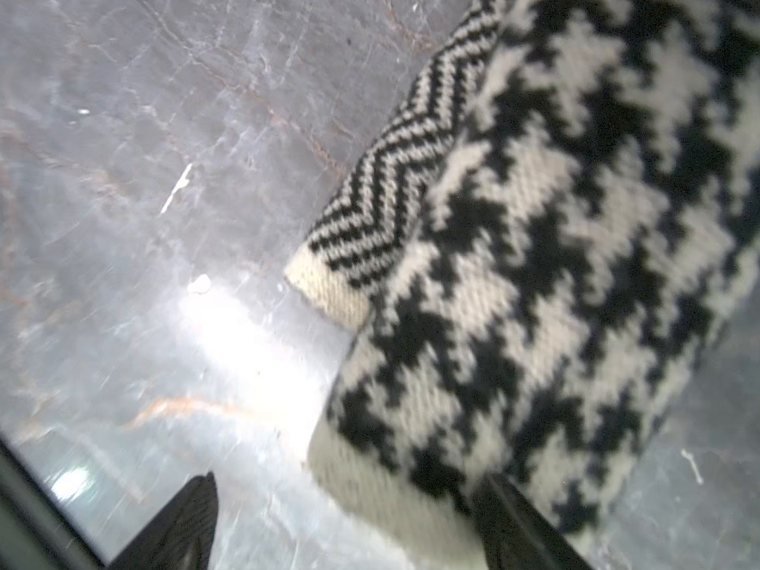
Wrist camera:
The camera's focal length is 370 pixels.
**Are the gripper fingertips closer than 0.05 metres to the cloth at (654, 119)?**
no

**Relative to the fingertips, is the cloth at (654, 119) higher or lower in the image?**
higher

